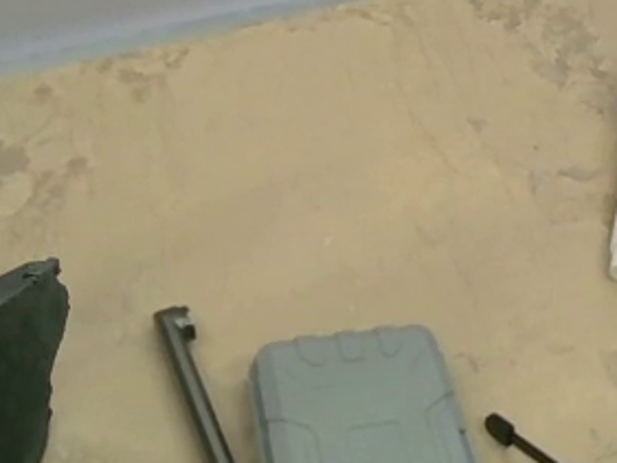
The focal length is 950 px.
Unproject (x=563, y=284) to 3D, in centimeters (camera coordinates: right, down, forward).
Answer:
(19.3, 3.9, 70.5)

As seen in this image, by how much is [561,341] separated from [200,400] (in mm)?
260

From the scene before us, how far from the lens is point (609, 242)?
0.74m

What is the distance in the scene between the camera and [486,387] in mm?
644

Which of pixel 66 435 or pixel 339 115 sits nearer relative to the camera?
pixel 66 435

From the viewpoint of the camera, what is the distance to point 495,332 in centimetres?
67.1

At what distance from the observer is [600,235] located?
0.74m

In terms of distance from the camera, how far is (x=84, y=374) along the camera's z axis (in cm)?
61.3

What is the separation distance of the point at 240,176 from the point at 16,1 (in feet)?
0.74

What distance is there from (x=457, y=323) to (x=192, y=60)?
319 millimetres

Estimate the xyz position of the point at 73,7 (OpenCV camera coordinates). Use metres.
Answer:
(-0.190, -0.184, 0.776)

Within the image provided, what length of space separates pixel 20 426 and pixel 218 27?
2.373 feet

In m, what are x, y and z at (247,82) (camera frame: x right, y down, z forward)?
(-0.050, -0.126, 0.790)

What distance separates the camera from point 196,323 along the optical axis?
645 mm

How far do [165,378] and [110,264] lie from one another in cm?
9.6

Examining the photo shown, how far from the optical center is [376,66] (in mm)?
826

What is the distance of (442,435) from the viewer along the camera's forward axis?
56.3 cm

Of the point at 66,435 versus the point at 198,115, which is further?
the point at 198,115

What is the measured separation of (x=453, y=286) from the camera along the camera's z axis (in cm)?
69.0

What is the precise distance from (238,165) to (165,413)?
0.21 meters
